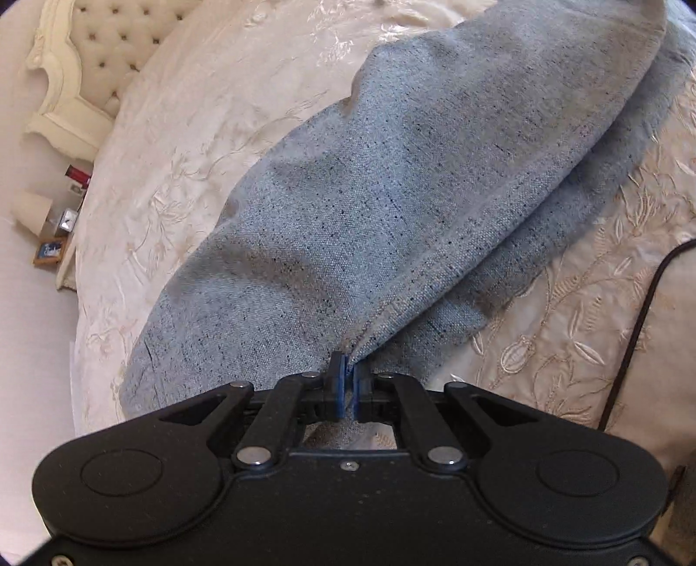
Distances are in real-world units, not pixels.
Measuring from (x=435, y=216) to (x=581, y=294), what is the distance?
3.44 inches

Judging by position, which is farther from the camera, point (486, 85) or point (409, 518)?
point (486, 85)

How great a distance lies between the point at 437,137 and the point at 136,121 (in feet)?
3.64

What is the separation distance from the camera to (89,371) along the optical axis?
388 mm

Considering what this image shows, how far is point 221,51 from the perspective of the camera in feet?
1.93

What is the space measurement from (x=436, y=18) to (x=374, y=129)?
240 millimetres

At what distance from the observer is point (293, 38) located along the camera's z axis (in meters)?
0.40

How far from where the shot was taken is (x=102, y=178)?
30.20 inches

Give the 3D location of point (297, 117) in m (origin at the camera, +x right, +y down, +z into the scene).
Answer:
(-0.057, -0.170, 0.297)

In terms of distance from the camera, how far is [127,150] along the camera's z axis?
2.275 ft

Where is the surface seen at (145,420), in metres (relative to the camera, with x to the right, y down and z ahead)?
(-0.051, 0.033, 0.063)

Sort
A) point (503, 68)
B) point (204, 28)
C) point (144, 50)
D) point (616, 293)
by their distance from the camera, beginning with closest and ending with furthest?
1. point (616, 293)
2. point (503, 68)
3. point (204, 28)
4. point (144, 50)

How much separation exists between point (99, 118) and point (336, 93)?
1.67m

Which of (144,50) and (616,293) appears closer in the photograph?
(616,293)

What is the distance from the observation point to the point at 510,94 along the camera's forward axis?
0.15m

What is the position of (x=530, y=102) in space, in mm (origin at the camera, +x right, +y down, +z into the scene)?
(105, -109, 150)

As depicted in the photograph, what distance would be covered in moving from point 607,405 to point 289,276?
18.1cm

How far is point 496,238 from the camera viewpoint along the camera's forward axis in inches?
5.43

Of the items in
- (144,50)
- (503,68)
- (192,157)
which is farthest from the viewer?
(144,50)

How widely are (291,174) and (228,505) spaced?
18.3 centimetres

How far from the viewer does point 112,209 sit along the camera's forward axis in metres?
0.56

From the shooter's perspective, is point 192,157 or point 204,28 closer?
point 192,157

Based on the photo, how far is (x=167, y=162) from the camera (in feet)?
1.48
